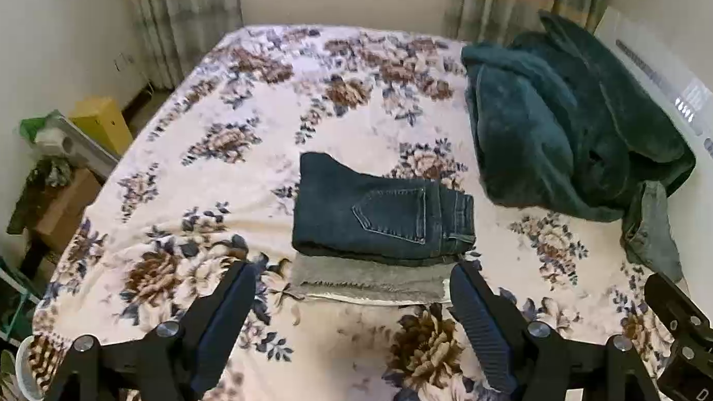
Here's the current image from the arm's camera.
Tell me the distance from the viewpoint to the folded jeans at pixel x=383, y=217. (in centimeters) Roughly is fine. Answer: around 54 centimeters
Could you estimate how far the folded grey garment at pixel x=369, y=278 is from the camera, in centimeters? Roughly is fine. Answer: around 51 centimeters
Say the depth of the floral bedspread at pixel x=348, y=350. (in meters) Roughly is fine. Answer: around 0.50 meters
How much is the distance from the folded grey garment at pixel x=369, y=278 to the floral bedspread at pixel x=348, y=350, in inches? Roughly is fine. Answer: around 6 inches
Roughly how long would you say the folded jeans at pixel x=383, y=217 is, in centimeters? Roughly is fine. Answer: around 32 centimeters
